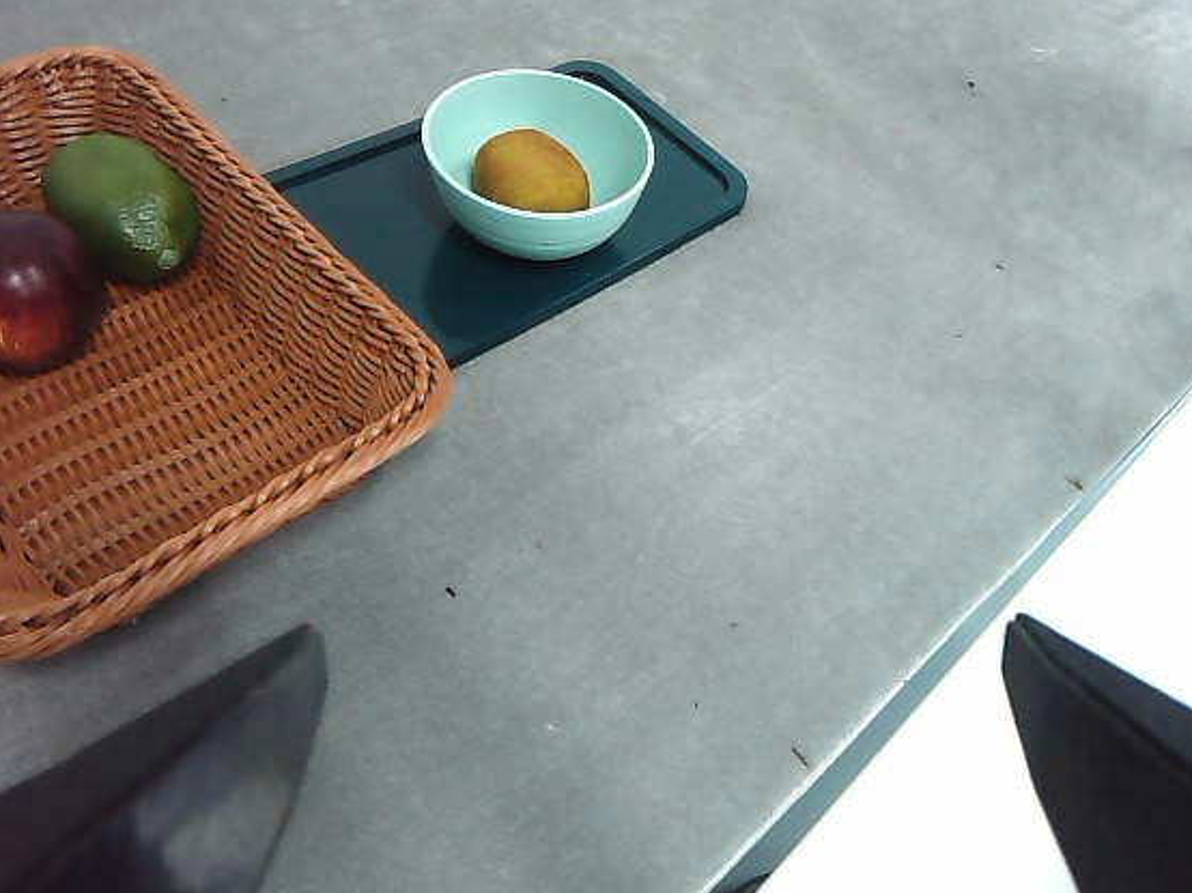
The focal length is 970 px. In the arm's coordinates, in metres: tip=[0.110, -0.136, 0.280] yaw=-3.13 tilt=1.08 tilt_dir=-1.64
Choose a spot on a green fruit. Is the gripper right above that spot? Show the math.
Green fruit: pixel (128, 205)
Going straight down, the gripper lands: below the picture
Offset right in the picture ≈ -0.212 m
Offset up in the picture ≈ 0.294 m
Picture right, in the arm's axes = (cos(yaw), sin(yaw)) = (cos(-3.13), sin(-3.13)) = (-1.000, -0.012)
Picture up, in the arm's axes = (-sin(yaw), cos(yaw)) = (0.012, -1.000)
Move = offset right × picture right + offset up × picture up = -0.212 × (-1.000, -0.012) + 0.294 × (0.012, -1.000) = (0.216, -0.291) m
Goal = tip + move = (0.110, -0.136) + (0.216, -0.291) = (0.326, -0.427) m
Distance to move = √(0.216² + (-0.291)²) = 0.362 m
Lined up (within 0.02 m)? 0.362 ≥ 0.02, so no
